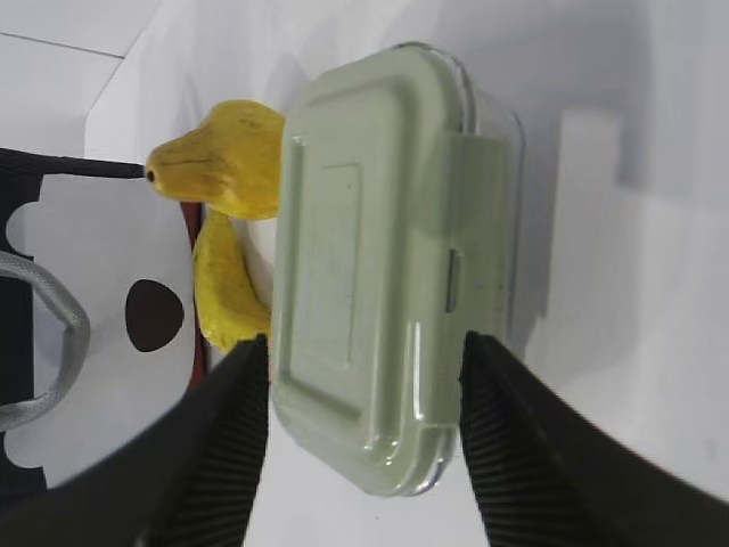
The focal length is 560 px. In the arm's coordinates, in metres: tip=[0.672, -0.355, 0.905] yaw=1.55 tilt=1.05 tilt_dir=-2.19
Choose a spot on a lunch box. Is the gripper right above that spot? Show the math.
Lunch box: pixel (387, 262)
Spot straight below the gripper: (599, 346)
Error right in the image ≈ -0.033 m
Error up in the image ≈ 0.026 m
Image right, in the arm's axes = (cos(yaw), sin(yaw)) = (cos(1.55), sin(1.55)) = (0.021, 1.000)
Image up, in the arm's axes = (-sin(yaw), cos(yaw)) = (-1.000, 0.021)
Move = error right · image right + error up · image up = -0.033 · (0.021, 1.000) + 0.026 · (-1.000, 0.021) = (-0.027, -0.032) m
Goal = tip + move = (0.672, -0.355) + (-0.027, -0.032) = (0.645, -0.387) m
Distance to move = √((-0.027)² + (-0.032)²) = 0.042 m
Lined up (within 0.02 m)? 0.042 ≥ 0.02, so no
